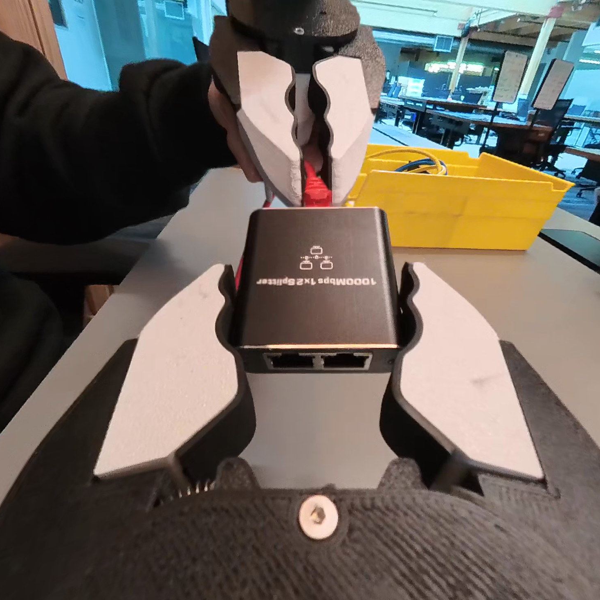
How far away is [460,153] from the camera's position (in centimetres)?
56.8

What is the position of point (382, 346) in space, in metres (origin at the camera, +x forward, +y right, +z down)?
(0.092, 0.024, 0.013)

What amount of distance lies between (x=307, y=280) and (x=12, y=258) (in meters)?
0.462

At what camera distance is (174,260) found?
0.372 metres

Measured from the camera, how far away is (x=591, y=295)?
0.371 metres

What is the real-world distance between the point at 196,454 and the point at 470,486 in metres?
0.052

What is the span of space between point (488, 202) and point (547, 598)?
0.453 metres

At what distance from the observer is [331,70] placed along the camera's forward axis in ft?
0.536

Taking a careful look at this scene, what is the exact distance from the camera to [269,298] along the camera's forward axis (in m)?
0.104

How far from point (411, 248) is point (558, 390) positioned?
0.250 metres

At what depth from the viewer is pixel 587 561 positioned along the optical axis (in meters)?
0.048

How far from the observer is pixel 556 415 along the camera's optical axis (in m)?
0.068

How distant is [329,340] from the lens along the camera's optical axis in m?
0.094

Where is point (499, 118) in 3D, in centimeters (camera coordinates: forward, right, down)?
(294.6, 190.2, -173.2)

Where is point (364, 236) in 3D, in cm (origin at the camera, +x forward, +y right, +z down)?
(11.7, 2.4, -2.4)

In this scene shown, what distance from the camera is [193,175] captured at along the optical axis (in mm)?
299

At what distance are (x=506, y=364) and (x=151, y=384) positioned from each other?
0.085 metres

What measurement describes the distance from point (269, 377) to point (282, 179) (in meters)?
0.146
